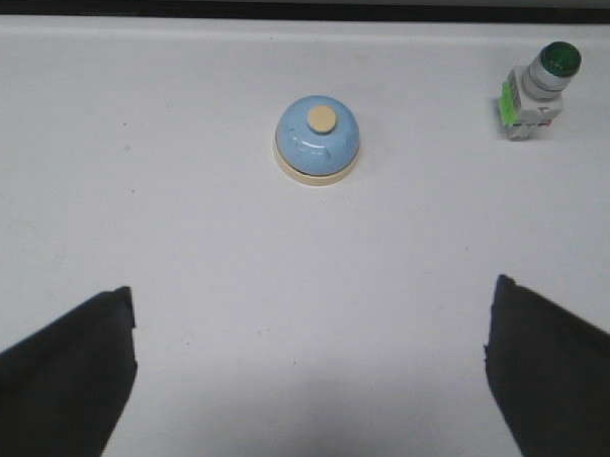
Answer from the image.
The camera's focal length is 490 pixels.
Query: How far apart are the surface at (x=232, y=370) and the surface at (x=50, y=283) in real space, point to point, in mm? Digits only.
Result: 128
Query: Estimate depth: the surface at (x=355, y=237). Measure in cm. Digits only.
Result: 34.8
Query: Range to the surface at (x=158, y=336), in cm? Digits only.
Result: 31.6
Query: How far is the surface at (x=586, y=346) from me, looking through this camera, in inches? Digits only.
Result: 3.0
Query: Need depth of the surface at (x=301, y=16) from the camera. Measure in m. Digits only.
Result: 0.405
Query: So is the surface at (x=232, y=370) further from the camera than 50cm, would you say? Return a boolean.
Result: False
